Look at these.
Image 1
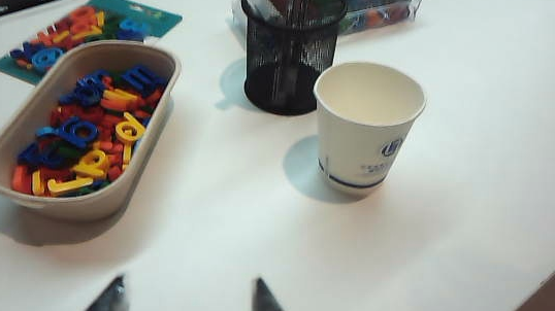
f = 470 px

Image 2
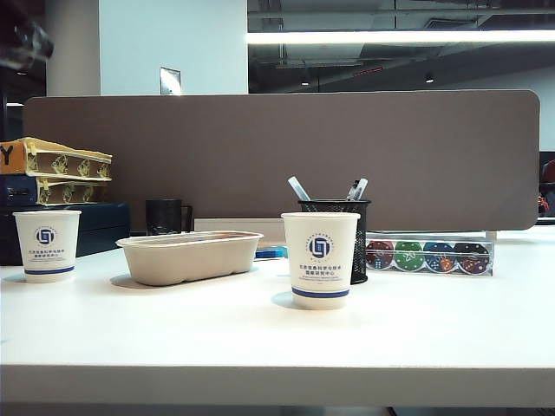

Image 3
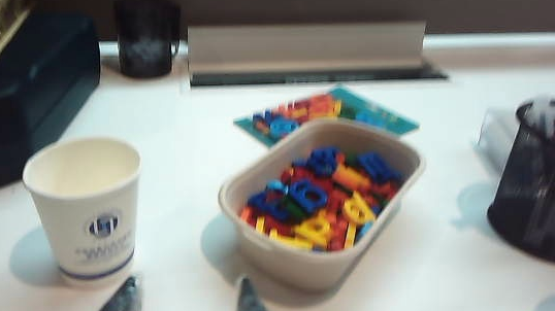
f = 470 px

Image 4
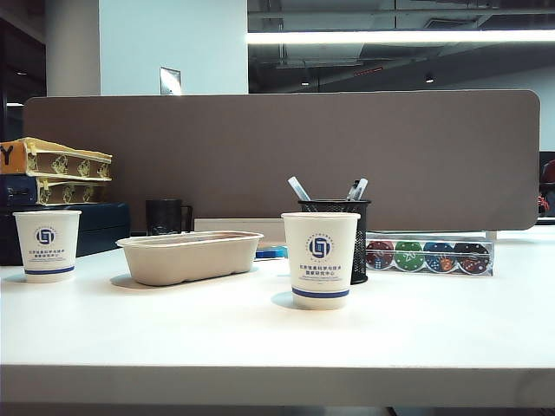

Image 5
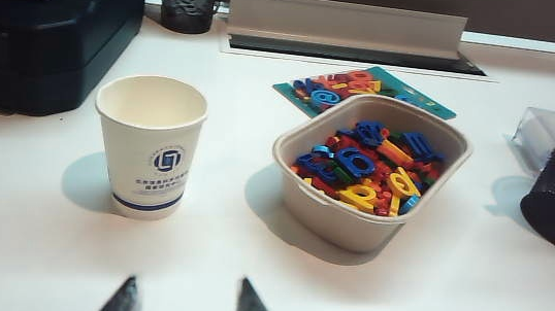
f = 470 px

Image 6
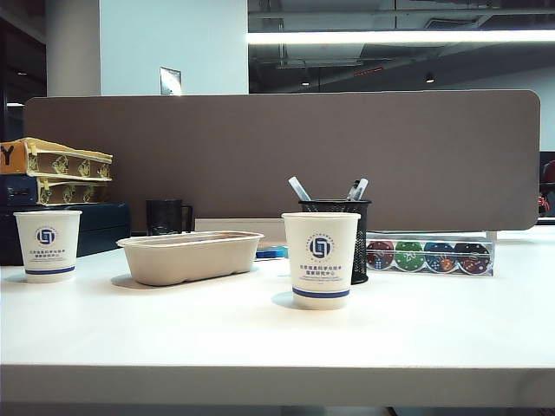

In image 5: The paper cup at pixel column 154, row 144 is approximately 6.2 centimetres in width.
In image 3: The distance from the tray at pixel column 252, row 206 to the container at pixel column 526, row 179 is 21.1 centimetres.
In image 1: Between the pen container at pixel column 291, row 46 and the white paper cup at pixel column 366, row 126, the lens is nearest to the white paper cup.
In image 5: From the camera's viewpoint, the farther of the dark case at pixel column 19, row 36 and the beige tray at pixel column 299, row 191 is the dark case.
